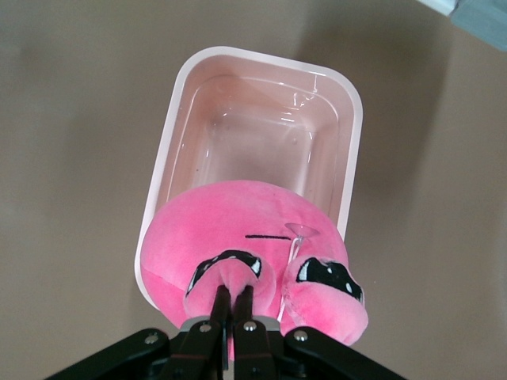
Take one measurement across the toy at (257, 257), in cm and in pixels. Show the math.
Real size: about 14.6 cm
Endpoints: (142, 246), (347, 267)
Apparent size = sqrt((347 - 142)^2 + (267 - 246)^2) = 206 px
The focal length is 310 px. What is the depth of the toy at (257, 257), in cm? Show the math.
Depth = focal length * real size / apparent size = 310 * 14.6 / 206 = 22.0 cm
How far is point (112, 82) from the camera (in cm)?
50.9
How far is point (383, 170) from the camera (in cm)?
52.3
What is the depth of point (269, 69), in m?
0.404
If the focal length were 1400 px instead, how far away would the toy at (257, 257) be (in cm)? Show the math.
Depth = focal length * real size / apparent size = 1400 * 14.6 / 206 = 99.2 cm
